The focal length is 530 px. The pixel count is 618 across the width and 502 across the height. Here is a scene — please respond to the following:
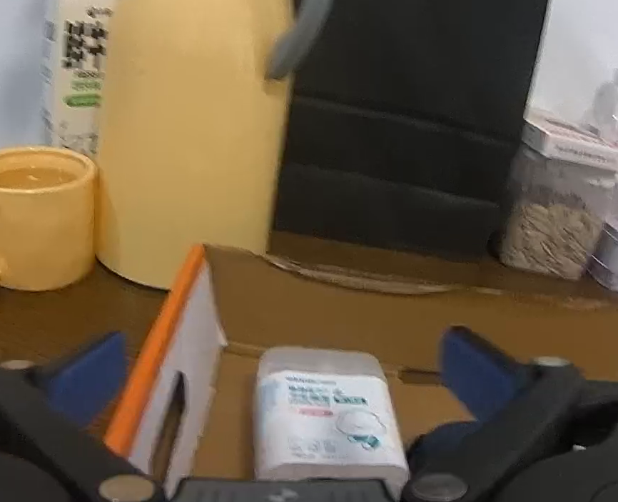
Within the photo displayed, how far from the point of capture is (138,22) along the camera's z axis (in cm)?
30.6

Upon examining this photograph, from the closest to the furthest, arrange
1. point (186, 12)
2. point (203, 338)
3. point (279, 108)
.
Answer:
point (203, 338)
point (186, 12)
point (279, 108)

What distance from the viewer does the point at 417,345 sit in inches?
12.87

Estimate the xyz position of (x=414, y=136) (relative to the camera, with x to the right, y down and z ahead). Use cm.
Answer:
(9.8, -10.4, 47.8)

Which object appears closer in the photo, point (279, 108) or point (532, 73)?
point (279, 108)

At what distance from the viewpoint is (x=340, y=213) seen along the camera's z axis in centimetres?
50.6

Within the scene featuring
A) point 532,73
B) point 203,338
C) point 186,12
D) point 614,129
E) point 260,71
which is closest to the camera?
point 203,338

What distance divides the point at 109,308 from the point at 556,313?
0.294 metres

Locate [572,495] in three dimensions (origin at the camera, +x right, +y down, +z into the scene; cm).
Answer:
(3.4, 3.2, 5.7)

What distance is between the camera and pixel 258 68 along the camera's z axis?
0.327m

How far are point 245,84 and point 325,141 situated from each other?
0.165 m

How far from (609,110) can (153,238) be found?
0.530 metres

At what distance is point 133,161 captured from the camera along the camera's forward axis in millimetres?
342

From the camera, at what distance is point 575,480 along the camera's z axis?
0.196ft

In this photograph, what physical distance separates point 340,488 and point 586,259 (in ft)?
1.746

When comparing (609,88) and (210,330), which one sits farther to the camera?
(609,88)

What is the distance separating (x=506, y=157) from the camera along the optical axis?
478 millimetres

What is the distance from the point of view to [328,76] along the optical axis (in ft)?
1.517

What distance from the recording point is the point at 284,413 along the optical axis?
0.227 metres

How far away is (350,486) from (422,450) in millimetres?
205

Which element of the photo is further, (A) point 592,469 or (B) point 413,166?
(B) point 413,166

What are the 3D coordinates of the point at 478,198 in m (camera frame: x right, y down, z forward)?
(0.164, -0.048, 0.498)

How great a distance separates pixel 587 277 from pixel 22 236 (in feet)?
1.785
